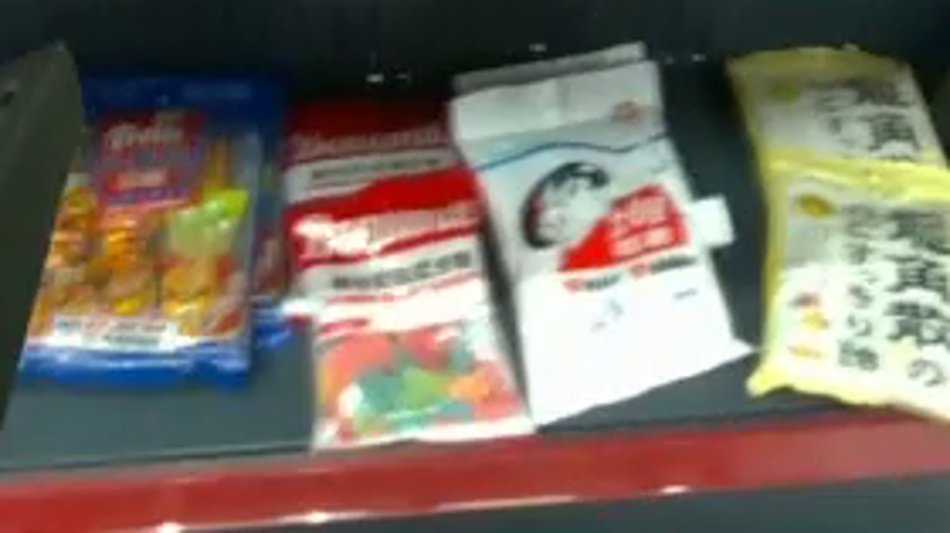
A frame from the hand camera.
The real width of the white snack bag seen at column 595, row 215 is roughly 13 cm.
Looking through the camera, the white snack bag seen at column 595, row 215 is about 68 cm away.
Based on the photo, the length of the white snack bag seen at column 595, row 215 is estimated at 21 cm.
